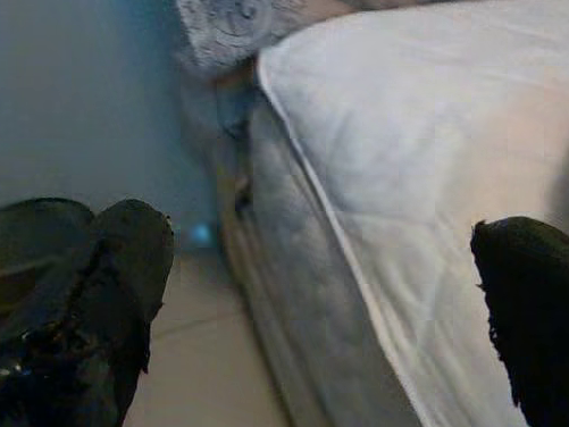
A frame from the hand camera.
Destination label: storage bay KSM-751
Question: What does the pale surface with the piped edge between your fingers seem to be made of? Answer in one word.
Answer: Fabric

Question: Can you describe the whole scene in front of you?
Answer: I see a pale mattress with a raised piped edge, resting on a bed base beside a wall and a light floor. A patterned grey piece is at the top of the view, and my two dark gripper fingers show at the left and right. The picture is rather blurry.

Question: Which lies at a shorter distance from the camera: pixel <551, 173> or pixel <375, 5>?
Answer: pixel <551, 173>

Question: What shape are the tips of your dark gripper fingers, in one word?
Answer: Rounded

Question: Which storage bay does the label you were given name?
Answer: Storage bay KSM-751

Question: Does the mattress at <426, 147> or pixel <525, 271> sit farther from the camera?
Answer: the mattress at <426, 147>

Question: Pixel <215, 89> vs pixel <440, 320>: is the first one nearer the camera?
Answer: no

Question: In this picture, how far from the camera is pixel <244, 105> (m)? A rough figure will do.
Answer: 0.59 m

